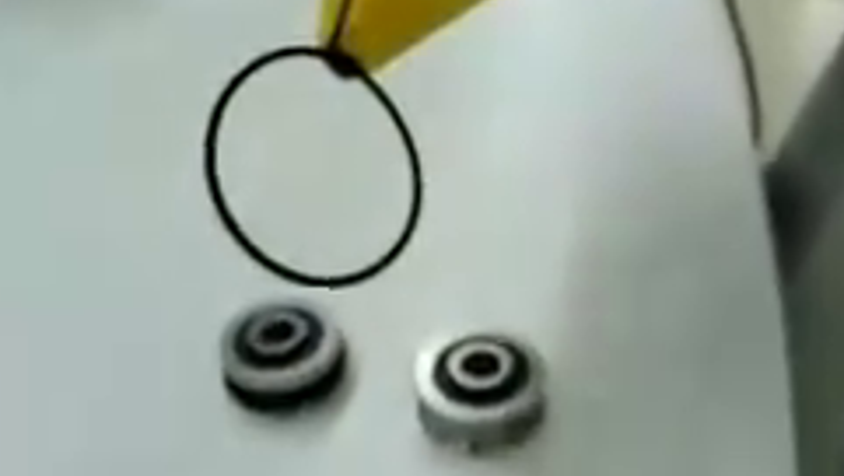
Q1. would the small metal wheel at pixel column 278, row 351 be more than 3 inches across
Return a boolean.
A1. false

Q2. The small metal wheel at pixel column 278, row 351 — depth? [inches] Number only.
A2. 9.5

